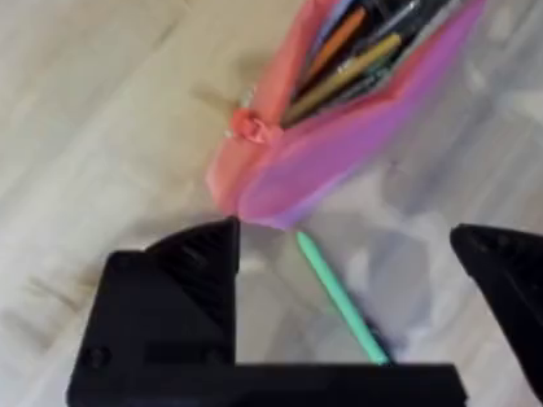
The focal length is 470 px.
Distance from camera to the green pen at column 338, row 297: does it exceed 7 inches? yes
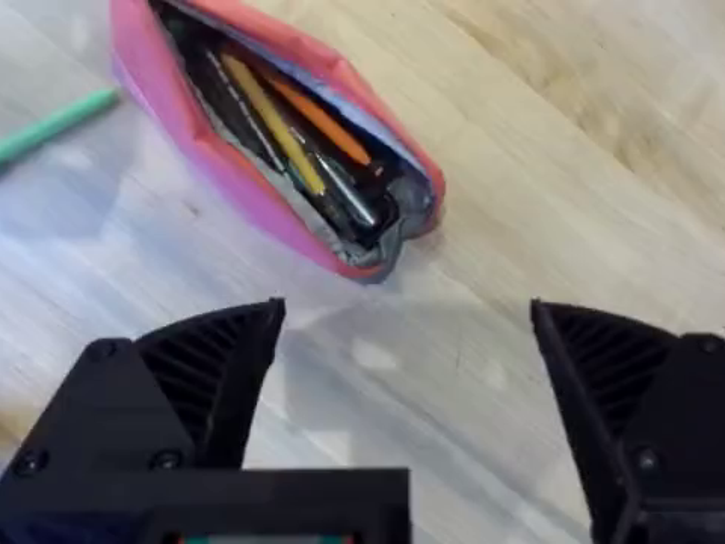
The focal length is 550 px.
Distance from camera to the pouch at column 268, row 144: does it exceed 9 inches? yes
